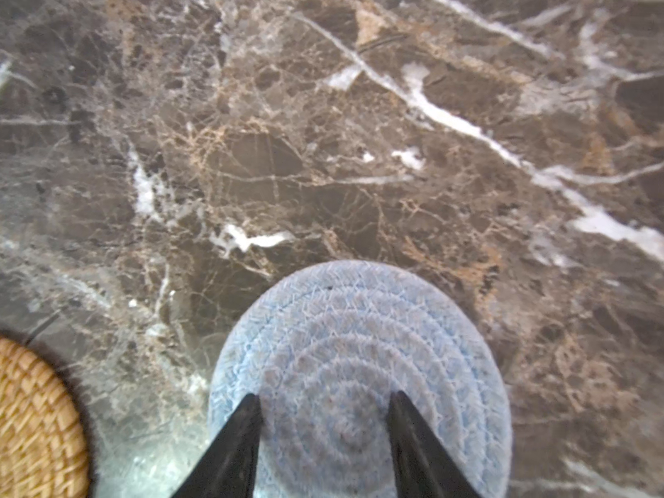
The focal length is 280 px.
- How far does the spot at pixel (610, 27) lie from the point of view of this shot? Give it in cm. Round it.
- That's 12 cm.
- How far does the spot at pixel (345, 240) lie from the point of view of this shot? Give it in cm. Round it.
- That's 11 cm.
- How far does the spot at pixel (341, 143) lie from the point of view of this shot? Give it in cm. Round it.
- That's 11 cm.
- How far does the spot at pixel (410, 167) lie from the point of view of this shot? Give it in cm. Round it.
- That's 11 cm.
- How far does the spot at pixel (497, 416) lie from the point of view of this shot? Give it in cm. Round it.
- That's 10 cm.
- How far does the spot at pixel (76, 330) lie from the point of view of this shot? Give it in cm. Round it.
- That's 11 cm.
